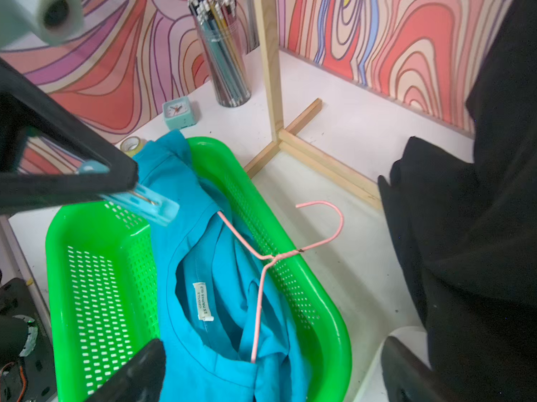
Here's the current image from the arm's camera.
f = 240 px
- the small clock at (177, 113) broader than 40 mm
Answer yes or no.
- Yes
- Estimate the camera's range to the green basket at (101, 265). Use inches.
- 14.0 in
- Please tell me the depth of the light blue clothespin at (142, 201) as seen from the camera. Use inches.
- 5.7 in
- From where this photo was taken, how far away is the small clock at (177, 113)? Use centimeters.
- 51.9 cm
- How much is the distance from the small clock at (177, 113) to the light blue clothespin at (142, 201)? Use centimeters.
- 44.2 cm
